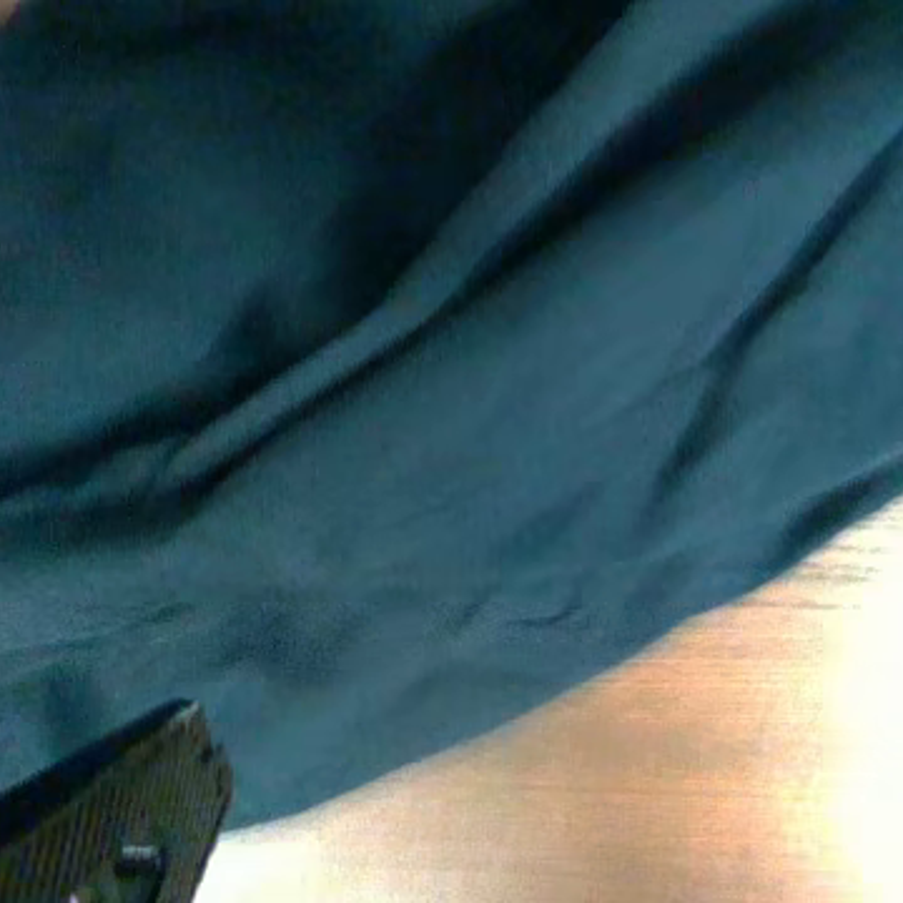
| alignment offset from the gripper axis to the navy garment at [372, 334] (mm) | 61 to the left and 2 up |
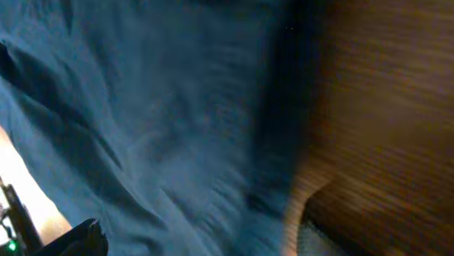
| alignment offset from the gripper axis to the navy garment at [138, 82] (mm) | 34 to the left and 37 up |
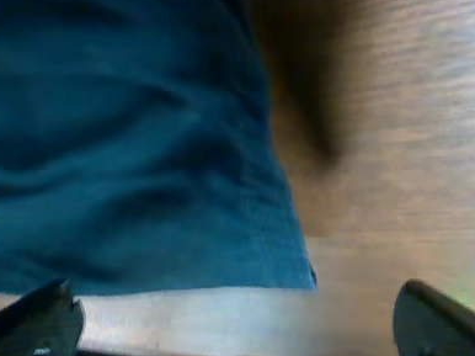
| alignment offset from the gripper axis to the navy garment at [60, 155] (mm) | 58 to the left and 16 up |
